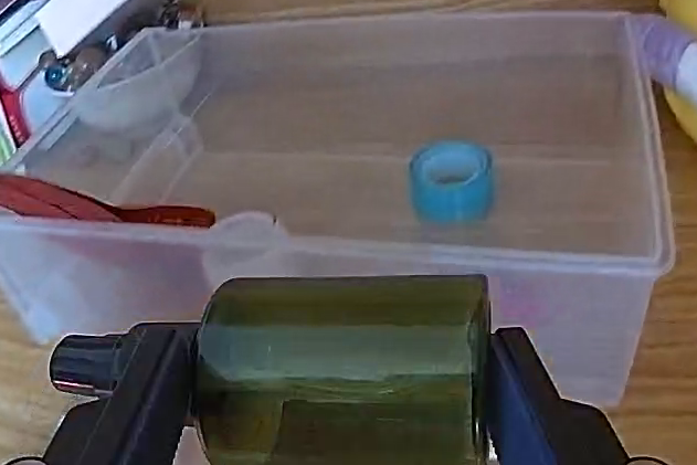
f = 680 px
> The dark green bottle: which way does the blue tape roll have to move to get there, right or left?
Left.
> The blue tape roll is where the dark green bottle needs to go. Does it have to move closer to the camera or farther from the camera?
Farther.
> To place the blue tape roll at the dark green bottle, would a person move it down or up in the picture?
Down.
> Quick one: the blue tape roll narrower than 2 centimeters?
No.
